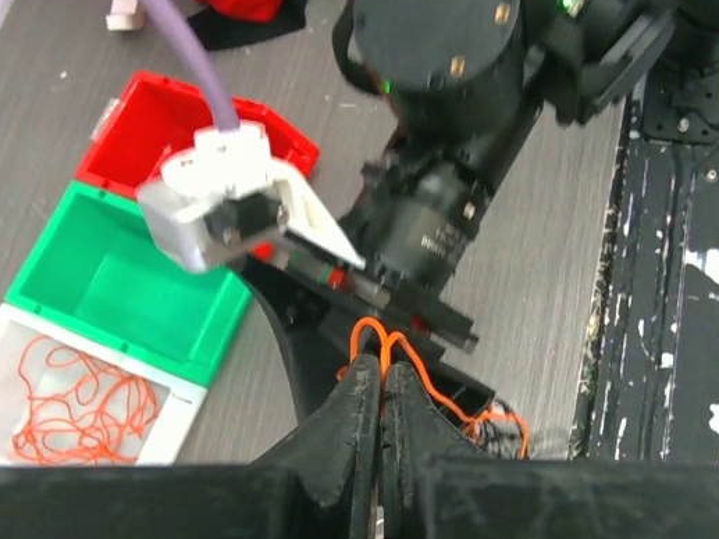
When you look at this photo, can you tell me which of the two, the spot at (715, 96) or the spot at (66, 125), is positioned farther away from the camera that took it? Answer: the spot at (66, 125)
Is the spot at (522, 285) at less than 20 centimetres from the camera? Yes or no? Answer: no
So which is further, the spot at (455, 200) or the spot at (291, 71)? Answer: the spot at (291, 71)
At what distance from the camera does the spot at (79, 441) appear? Answer: 54.1 centimetres
